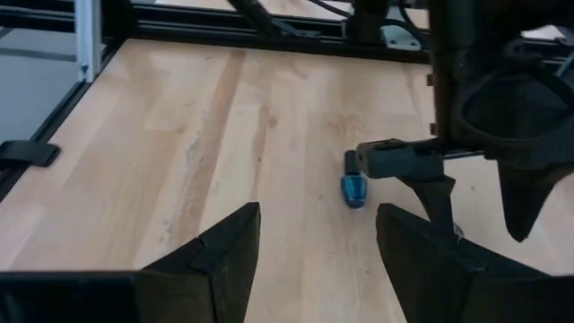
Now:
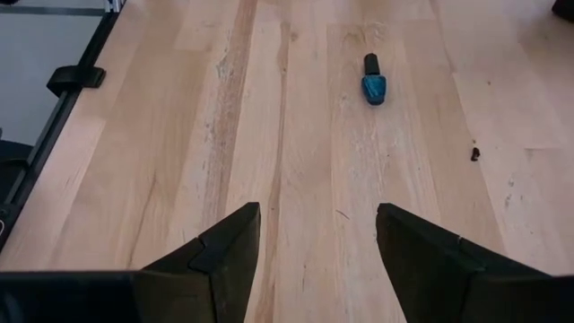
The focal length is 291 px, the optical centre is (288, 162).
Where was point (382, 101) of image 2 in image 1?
[362, 205]
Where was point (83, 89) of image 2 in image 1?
[30, 167]
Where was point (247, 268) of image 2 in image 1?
on the gripper
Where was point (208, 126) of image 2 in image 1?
[166, 224]
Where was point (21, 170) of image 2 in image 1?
out of view
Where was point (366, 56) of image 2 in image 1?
[346, 153]
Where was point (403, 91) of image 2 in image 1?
[384, 192]
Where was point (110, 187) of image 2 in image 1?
hidden
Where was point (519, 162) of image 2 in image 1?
hidden
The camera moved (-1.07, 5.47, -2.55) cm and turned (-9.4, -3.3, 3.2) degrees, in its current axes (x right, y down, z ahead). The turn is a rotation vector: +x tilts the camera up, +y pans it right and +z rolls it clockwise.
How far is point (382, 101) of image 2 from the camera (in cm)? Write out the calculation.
Match in image 1: (362, 205)
Lens distortion: small
With the camera's turn undone = (362, 205) rotated by (9.4, 3.3, -3.2) degrees = (380, 153)
Parallax in y = 153 - 101 = 52 px
Pixels from centre = 153 - 162 = -9 px
Depth = (focal length * move down - pixels from centre * move ahead) / parallax = (291 * 5.47 - (-9) * (-2.55)) / 52 = (1591.77 - 22.95) / 52 = 1568.82 / 52 = 30.2 cm
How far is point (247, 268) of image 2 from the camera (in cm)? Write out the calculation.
Match in image 1: it moves with the camera, so can't triangulate
Depth by eye ≈ 8.6 cm
